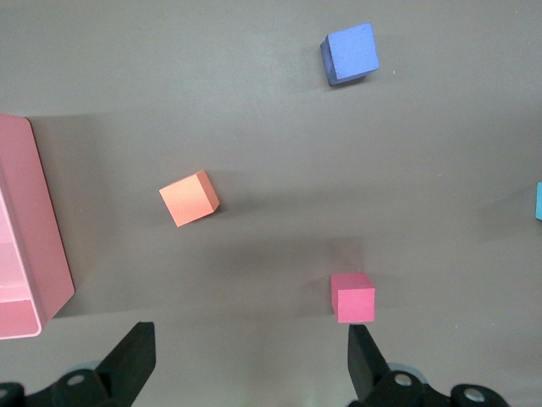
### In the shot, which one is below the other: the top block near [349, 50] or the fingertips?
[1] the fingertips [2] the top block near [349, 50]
1

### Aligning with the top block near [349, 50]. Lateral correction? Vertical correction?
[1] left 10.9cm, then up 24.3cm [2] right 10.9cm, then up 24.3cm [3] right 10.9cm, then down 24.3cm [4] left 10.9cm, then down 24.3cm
2

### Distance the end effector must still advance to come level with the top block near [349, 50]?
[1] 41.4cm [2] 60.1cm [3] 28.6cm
3

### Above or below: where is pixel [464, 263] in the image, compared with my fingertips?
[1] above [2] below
1

